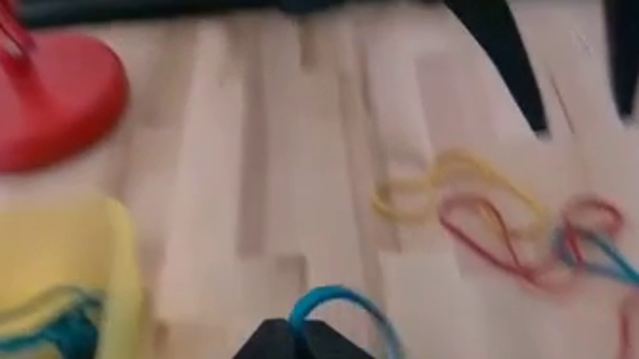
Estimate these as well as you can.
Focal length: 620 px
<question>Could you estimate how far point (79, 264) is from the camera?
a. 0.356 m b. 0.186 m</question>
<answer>a.</answer>
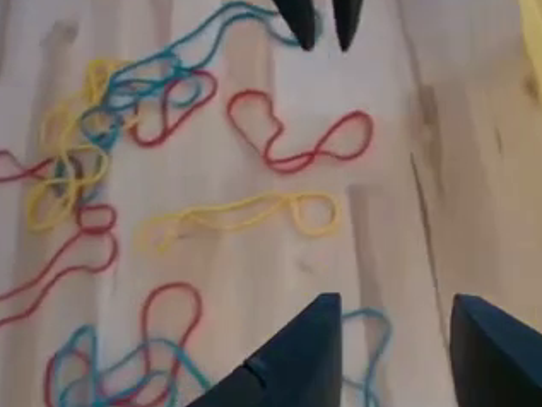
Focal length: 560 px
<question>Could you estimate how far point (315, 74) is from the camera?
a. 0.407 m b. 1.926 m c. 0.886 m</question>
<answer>a.</answer>
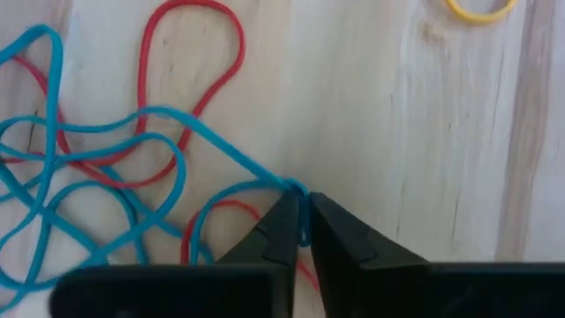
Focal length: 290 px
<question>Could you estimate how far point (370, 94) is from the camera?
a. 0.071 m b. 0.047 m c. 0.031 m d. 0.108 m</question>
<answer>d.</answer>
